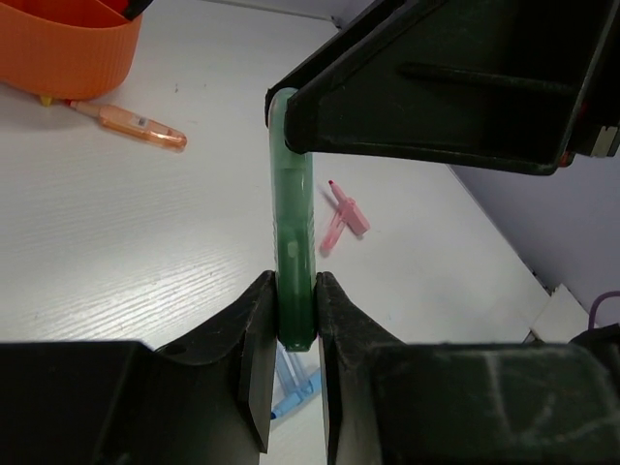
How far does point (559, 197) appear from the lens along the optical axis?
652 mm

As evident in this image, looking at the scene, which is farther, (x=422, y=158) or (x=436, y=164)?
(x=436, y=164)

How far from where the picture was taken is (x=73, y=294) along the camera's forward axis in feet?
0.920

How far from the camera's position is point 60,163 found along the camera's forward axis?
32.9cm

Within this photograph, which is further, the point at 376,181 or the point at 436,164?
the point at 436,164

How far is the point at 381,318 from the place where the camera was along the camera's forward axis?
42.7cm

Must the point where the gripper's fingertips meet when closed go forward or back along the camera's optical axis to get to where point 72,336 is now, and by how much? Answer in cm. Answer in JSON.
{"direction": "forward", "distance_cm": 11.7}

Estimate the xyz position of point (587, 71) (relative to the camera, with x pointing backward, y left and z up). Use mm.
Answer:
(-102, -75, 46)

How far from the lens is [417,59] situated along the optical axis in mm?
100

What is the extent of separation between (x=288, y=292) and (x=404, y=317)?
357 millimetres

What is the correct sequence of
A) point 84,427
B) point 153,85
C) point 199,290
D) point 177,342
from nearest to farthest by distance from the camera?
point 84,427
point 177,342
point 199,290
point 153,85

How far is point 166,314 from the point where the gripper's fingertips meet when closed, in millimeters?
201

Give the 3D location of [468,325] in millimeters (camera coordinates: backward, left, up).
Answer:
(-501, -207, -116)

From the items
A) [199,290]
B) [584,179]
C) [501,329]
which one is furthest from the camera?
[584,179]

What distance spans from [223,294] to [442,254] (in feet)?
1.135

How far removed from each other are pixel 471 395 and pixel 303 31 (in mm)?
786

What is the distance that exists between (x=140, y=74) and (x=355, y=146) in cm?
42.6

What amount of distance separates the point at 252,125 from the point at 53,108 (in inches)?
8.49

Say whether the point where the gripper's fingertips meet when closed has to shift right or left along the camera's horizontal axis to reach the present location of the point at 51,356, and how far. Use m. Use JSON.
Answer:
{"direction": "left", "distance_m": 0.018}

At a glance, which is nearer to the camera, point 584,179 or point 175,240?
point 175,240

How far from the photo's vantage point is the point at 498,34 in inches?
4.01

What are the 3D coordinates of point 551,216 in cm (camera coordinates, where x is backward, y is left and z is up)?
(-66.9, -42.6, 3.8)

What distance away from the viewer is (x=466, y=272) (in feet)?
1.848

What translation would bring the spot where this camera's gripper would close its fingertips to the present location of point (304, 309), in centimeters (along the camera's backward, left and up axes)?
(3.1, -0.3, -0.6)

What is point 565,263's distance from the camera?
0.674 metres

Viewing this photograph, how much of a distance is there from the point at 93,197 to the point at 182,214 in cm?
7.7

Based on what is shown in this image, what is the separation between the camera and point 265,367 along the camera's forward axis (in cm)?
7.3
